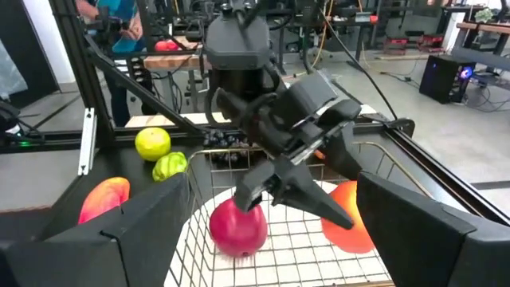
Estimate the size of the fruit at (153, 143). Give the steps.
Real size ≈ 7.3 cm
Edge pixels: (153, 127), (153, 161)
Size in the image = 161 - 127 = 34 px
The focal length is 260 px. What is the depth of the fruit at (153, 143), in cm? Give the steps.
Distance from the camera = focal length * real size / size in the image = 260 * 7.3 / 34 = 55.8 cm
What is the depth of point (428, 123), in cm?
253.0
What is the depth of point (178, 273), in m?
0.34
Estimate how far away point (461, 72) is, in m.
2.78
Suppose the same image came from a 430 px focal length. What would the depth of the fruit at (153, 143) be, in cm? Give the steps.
Distance from the camera = focal length * real size / size in the image = 430 * 7.3 / 34 = 92.3 cm
